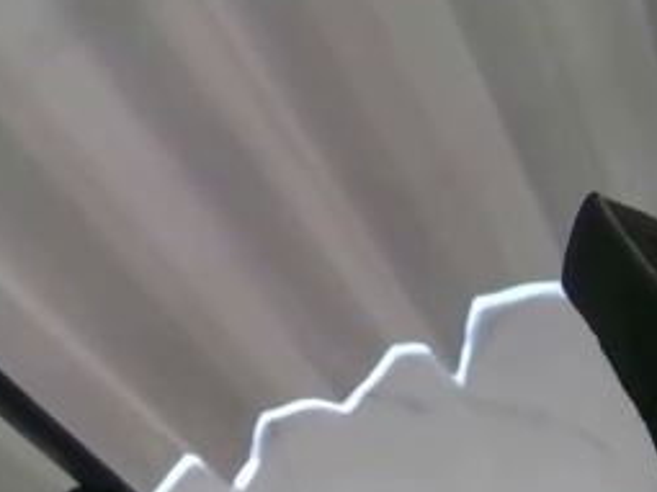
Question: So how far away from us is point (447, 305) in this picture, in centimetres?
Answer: 138.4

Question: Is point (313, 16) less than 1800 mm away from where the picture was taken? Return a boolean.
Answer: True

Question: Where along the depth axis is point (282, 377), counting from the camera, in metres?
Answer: 1.392

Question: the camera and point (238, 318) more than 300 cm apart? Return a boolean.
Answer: False

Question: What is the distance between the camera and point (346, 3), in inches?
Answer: 40.7

